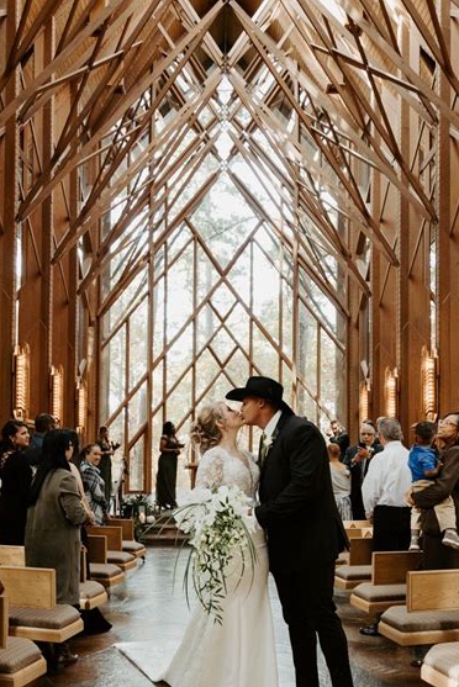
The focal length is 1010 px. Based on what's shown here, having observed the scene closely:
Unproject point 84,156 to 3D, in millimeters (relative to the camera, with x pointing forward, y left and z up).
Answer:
(13213, 1892, 2449)

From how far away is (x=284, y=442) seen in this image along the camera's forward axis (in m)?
4.81

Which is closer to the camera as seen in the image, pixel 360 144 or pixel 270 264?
pixel 360 144

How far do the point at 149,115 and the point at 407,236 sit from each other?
4.32 metres

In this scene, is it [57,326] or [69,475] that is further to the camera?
[57,326]

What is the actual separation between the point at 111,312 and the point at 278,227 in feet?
12.7

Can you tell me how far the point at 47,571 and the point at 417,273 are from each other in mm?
9470

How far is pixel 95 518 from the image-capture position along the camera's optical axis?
8.61 metres

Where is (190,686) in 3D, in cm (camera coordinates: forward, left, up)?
(477, 18, -162)

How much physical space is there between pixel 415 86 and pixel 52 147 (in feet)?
20.4

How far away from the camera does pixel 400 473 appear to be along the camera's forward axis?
7.08 metres

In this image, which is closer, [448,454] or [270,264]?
[448,454]

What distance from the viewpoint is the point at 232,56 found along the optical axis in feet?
60.0

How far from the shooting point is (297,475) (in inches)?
184

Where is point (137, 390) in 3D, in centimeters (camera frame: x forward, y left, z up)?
(2066, 188, -96)

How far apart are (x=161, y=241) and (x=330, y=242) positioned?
11.0 ft

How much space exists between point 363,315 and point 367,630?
1287 centimetres

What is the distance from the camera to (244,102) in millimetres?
17271

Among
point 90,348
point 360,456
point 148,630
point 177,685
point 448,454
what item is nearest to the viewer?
point 177,685

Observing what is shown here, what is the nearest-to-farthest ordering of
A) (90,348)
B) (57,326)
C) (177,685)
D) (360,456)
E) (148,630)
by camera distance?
(177,685) < (148,630) < (360,456) < (57,326) < (90,348)

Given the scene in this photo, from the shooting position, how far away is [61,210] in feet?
53.8

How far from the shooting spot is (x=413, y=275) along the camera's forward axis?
541 inches

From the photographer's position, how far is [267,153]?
20.1 meters
